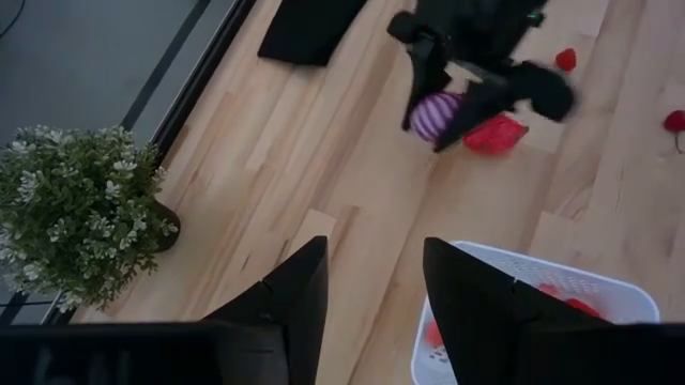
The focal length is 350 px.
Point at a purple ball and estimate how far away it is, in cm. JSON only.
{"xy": [436, 108], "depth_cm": 33.4}
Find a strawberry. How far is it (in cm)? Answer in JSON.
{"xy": [493, 138], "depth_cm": 41.9}
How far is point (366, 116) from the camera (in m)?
0.498
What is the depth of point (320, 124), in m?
0.506
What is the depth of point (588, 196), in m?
0.418
